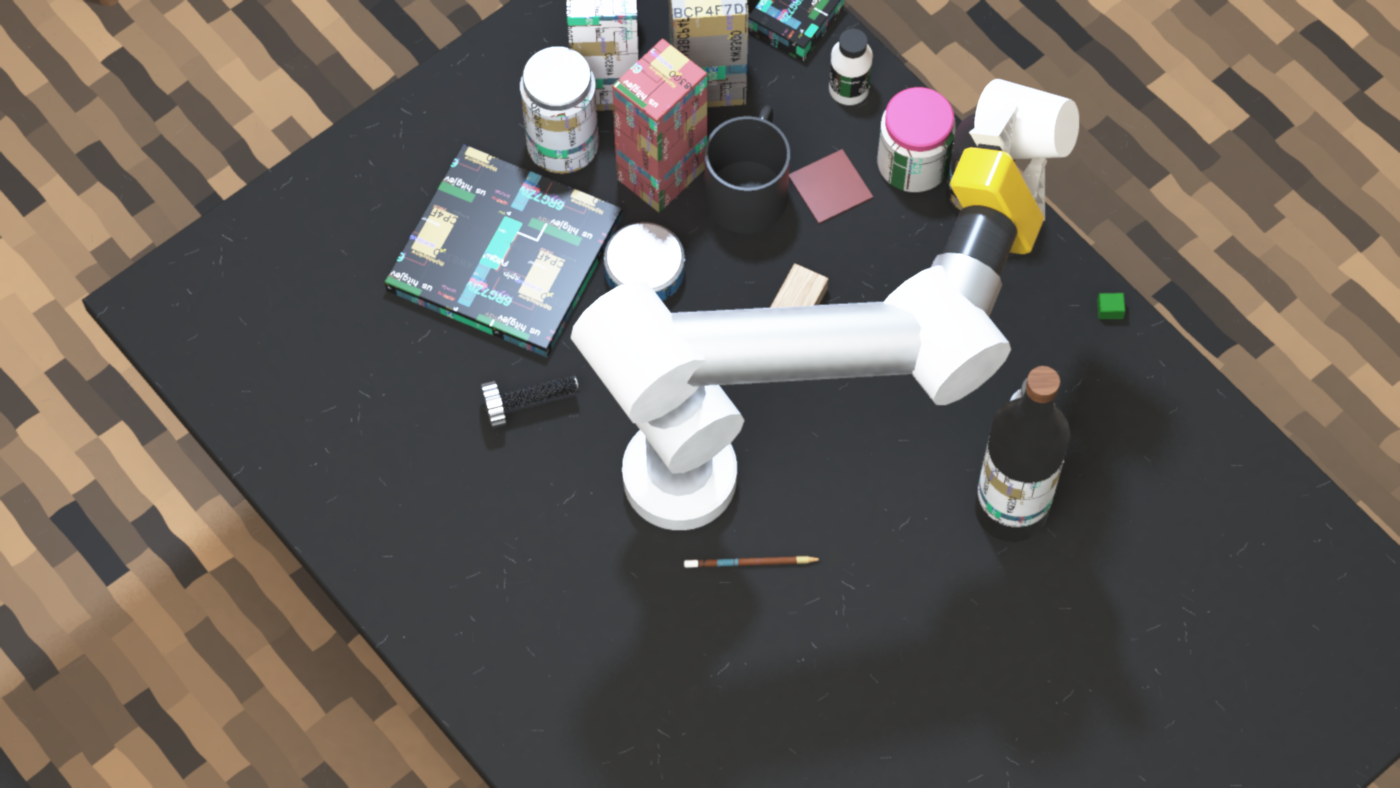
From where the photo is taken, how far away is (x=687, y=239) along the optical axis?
302.3cm

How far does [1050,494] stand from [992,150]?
0.368m

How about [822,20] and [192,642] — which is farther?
[192,642]

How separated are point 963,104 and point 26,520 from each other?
1356 mm

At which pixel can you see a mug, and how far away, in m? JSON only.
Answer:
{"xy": [747, 173], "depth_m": 3.054}

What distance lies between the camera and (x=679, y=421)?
268.2 centimetres

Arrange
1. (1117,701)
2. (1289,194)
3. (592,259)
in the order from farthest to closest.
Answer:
(1289,194)
(592,259)
(1117,701)

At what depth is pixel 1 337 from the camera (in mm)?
3668

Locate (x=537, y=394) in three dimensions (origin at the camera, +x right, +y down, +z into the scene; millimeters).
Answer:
(-168, 1, 2910)

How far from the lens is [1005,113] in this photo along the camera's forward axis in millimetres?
2670

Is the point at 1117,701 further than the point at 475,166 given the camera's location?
No

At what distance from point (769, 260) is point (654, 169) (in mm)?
163

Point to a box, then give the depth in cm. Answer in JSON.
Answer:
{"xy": [604, 41], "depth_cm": 296.6}

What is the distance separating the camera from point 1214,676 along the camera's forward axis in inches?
110.62

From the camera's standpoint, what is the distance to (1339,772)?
2767 mm

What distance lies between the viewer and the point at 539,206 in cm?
301.6

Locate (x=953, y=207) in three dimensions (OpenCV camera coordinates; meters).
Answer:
(0.273, -0.201, 3.028)

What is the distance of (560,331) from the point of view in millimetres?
2971

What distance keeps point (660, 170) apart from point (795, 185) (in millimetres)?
170
